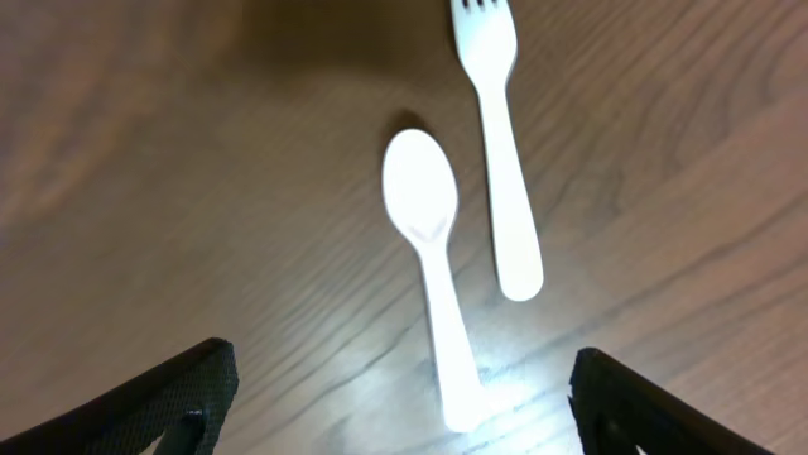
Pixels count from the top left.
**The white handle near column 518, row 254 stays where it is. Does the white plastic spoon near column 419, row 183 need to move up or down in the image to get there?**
down

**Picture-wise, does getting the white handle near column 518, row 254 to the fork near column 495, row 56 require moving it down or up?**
up

